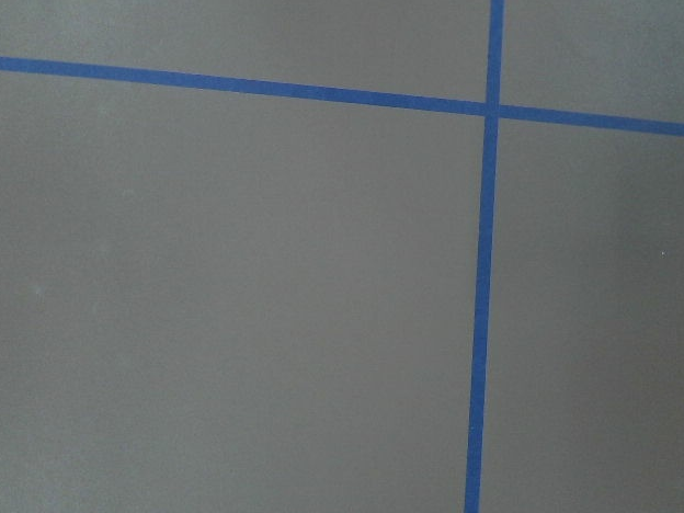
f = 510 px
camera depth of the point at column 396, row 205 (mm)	358
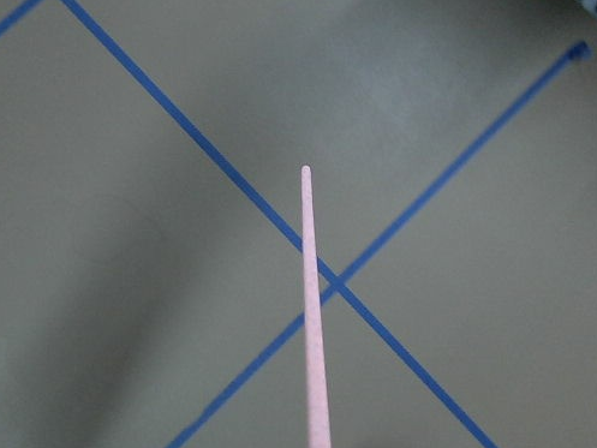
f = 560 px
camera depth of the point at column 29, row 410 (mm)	508
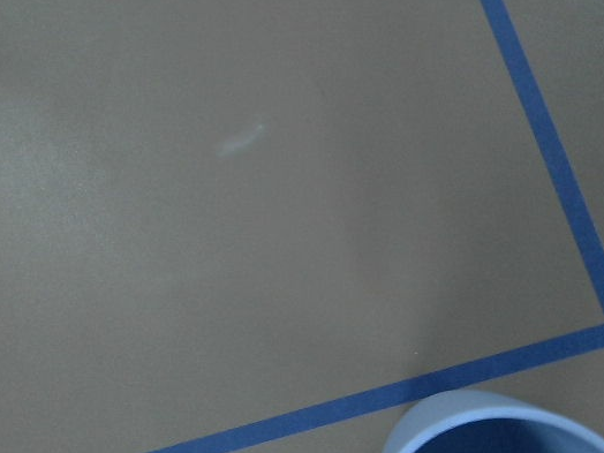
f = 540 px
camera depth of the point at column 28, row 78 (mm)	297
